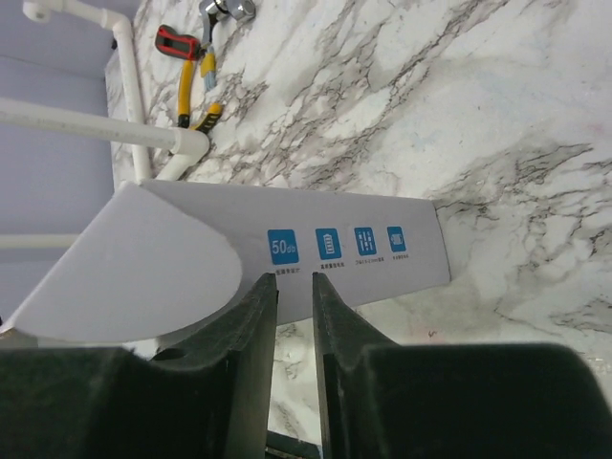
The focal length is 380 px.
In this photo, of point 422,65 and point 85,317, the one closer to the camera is point 85,317.
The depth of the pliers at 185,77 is 0.53 m.
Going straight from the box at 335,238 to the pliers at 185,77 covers 0.45 m.
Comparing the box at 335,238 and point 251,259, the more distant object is the box at 335,238.
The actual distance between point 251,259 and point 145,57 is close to 0.66 m.
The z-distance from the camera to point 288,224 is 0.17 m.
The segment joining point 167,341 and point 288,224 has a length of 0.07 m.
